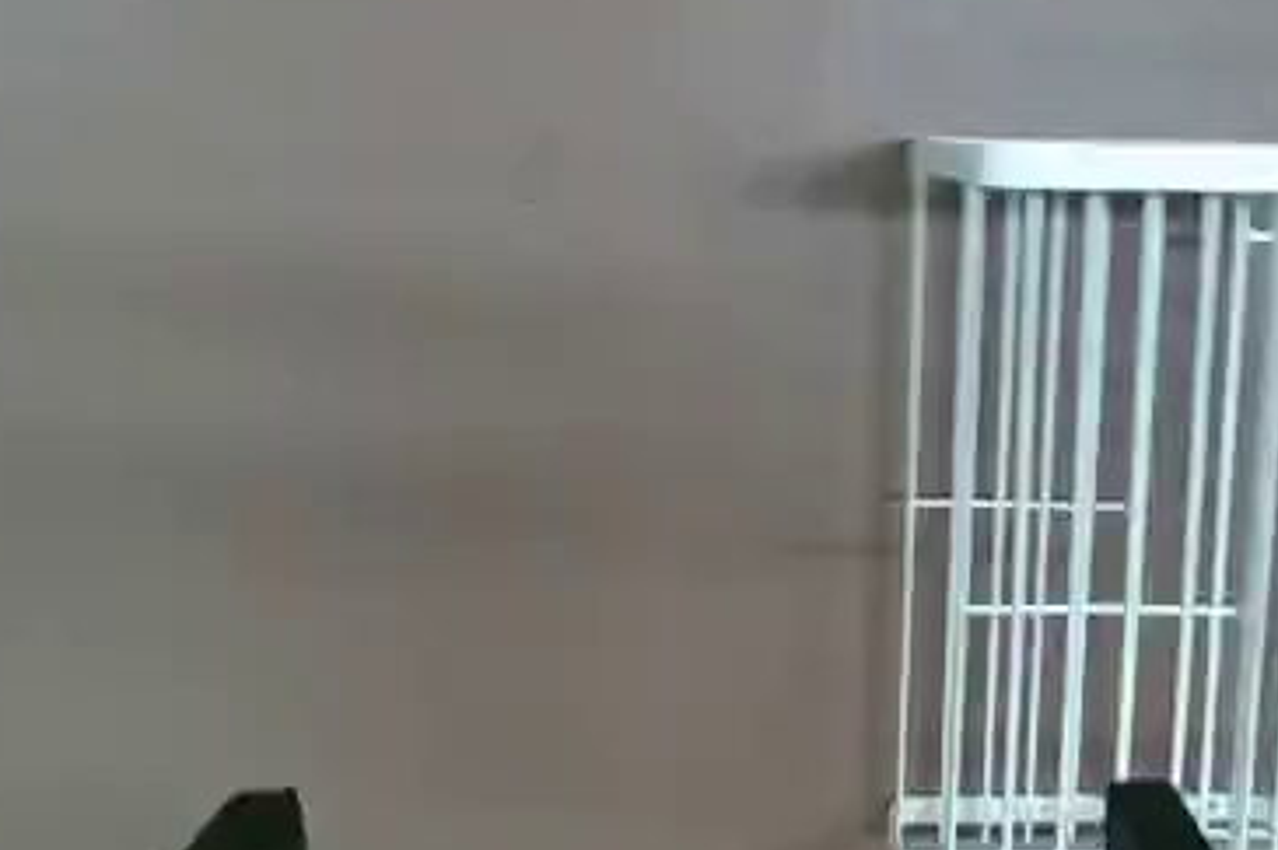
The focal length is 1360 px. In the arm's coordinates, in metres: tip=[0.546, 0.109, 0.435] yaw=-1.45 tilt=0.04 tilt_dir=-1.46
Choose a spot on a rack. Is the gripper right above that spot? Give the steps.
Rack: pixel (1234, 166)
Going straight down, the gripper lands at: (739, 330)
Gap right in the image: about 0.146 m
Gap up in the image: about 0.069 m
Image right, in the arm's axes = (cos(yaw), sin(yaw)) = (cos(-1.45), sin(-1.45)) = (0.121, -0.993)
Image up, in the arm's axes = (-sin(yaw), cos(yaw)) = (0.993, 0.121)
Move = gap right * image right + gap up * image up = 0.146 * (0.121, -0.993) + 0.069 * (0.993, 0.121) = (0.086, -0.137) m
New position = tip + move = (0.546, 0.109) + (0.086, -0.137) = (0.632, -0.028) m
Distance to move = sqrt(0.086^2 + (-0.137)^2) = 0.162 m
Lined up (within 0.02 m)? 0.162 >= 0.02, so no
